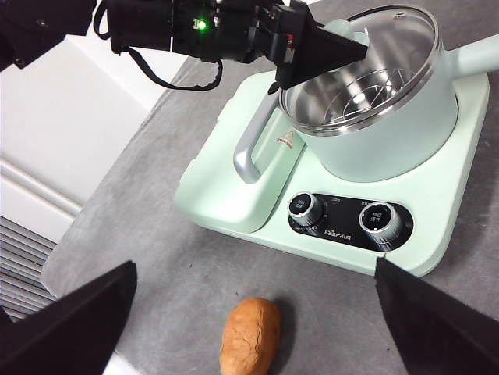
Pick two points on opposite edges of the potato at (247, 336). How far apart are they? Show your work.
Real span ~ 5.8 cm
Edges: (223, 333), (278, 341)
Span in the image = sqrt((278 - 223)**2 + (341 - 333)**2) = 56 px
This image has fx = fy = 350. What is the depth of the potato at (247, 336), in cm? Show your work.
Distance from the camera = focal length * real span / span in the image = 350 * 5.8 / 56 = 36.2 cm
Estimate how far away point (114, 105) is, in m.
1.593
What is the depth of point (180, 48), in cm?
30.6
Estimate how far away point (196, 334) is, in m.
0.457
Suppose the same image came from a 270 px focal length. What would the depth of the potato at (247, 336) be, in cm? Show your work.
Distance from the camera = focal length * real span / span in the image = 270 * 5.8 / 56 = 28.0 cm
